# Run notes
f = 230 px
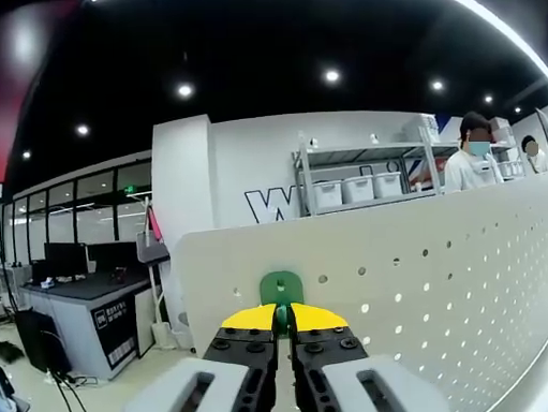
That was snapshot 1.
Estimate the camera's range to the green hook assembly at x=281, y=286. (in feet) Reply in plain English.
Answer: The green hook assembly at x=281, y=286 sits 0.4 ft from the camera.
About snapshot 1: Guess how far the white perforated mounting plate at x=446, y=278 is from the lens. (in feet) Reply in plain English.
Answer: The white perforated mounting plate at x=446, y=278 sits 0.4 ft from the camera.
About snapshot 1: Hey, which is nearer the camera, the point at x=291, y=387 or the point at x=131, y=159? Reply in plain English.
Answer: From the camera's viewpoint, the closer of the point at x=291, y=387 and the point at x=131, y=159 is the point at x=291, y=387.
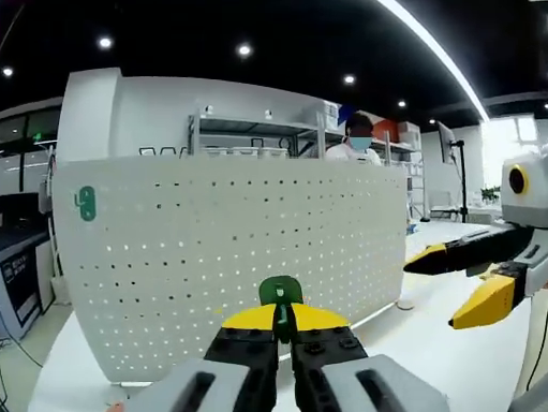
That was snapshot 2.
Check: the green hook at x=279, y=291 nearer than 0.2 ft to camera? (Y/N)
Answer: N.
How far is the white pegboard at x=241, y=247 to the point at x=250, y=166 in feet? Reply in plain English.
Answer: Measured in 3D, the distance from the white pegboard at x=241, y=247 to the point at x=250, y=166 is 0.4 ft.
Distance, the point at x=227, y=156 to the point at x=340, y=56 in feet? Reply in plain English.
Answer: The real-world distance between the point at x=227, y=156 and the point at x=340, y=56 is approximately 11.0 ft.
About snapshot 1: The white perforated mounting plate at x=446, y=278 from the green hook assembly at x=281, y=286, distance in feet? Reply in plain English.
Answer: The actual distance between the white perforated mounting plate at x=446, y=278 and the green hook assembly at x=281, y=286 is close to 0.4 ft.
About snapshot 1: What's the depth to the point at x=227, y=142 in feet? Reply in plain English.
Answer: The camera is separated from the point at x=227, y=142 by 8.9 ft.
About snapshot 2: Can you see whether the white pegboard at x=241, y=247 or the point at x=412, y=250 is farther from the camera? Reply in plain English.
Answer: Of the two, the white pegboard at x=241, y=247 and the point at x=412, y=250, the farther is the point at x=412, y=250.
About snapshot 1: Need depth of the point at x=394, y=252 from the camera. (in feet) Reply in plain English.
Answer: The distance between the camera and the point at x=394, y=252 comes out to 0.4 ft.
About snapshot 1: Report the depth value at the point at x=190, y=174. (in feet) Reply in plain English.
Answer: The distance between the camera and the point at x=190, y=174 comes out to 7.6 ft.
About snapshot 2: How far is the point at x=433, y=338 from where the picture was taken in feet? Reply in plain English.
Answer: The camera is separated from the point at x=433, y=338 by 1.1 ft.
